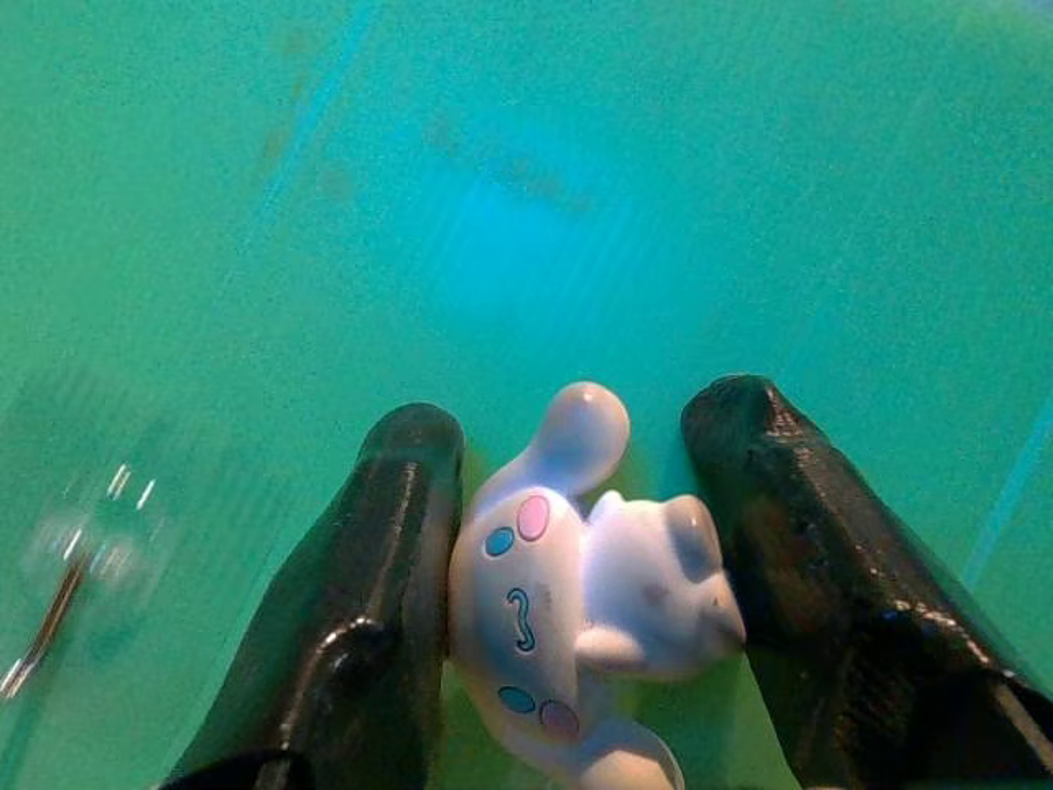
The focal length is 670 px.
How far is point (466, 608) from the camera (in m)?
0.082
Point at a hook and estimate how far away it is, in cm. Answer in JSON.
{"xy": [73, 568], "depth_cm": 11.2}
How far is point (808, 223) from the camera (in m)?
0.110
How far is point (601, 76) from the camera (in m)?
0.115
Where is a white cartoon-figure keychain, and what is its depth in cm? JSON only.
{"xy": [578, 593], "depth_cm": 8.0}
